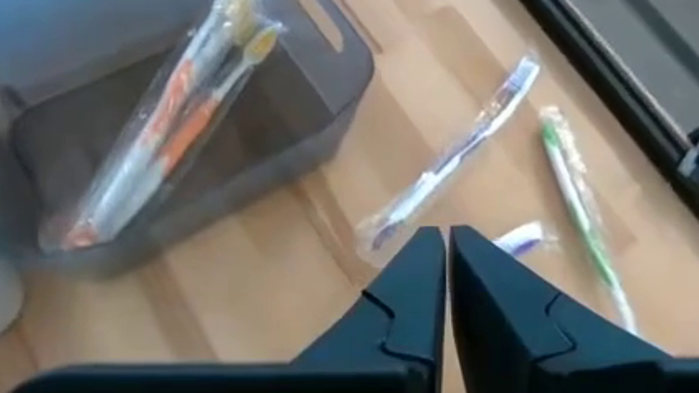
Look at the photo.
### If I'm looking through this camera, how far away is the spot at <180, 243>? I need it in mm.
about 326 mm

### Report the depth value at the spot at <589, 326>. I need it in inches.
about 2.5 in

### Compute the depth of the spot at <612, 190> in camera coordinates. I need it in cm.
about 36.0 cm

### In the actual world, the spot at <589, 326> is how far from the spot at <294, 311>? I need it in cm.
about 26.3 cm

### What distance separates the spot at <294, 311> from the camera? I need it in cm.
about 31.6 cm

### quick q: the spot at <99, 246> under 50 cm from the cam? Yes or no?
yes

